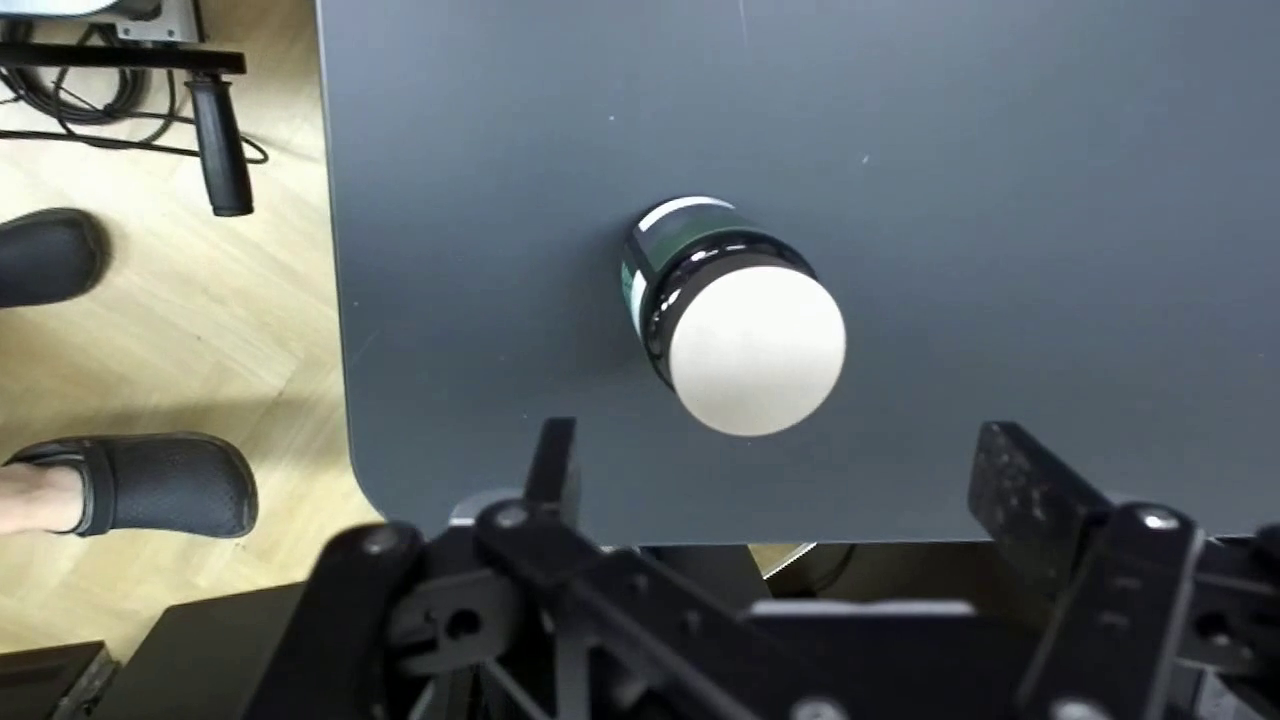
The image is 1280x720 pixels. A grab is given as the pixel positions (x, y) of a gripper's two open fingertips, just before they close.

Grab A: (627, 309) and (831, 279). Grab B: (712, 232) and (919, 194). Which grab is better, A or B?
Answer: A

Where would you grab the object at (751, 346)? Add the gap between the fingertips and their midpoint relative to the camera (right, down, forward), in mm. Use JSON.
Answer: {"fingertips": [[639, 392], [831, 241]], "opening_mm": 82, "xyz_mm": [30, -15, 250]}

